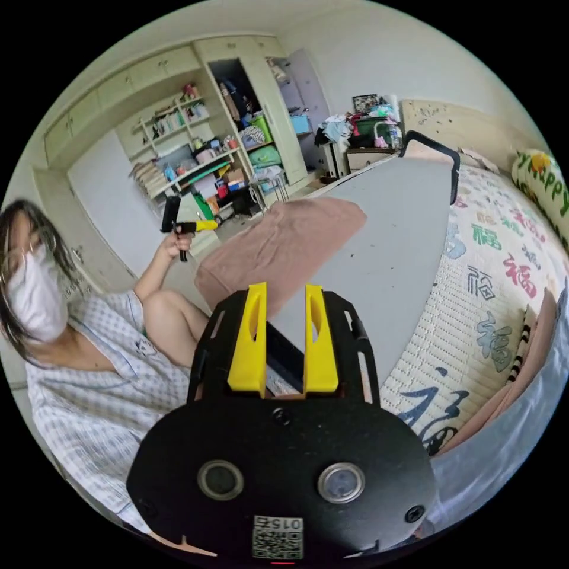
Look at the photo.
The distance from the camera to point <239, 170> is 75 inches.
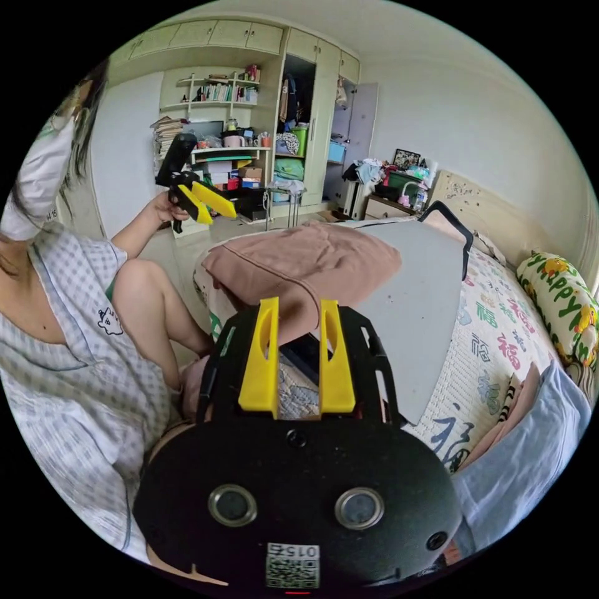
The distance from the camera to point <415, 390> is 8 inches.
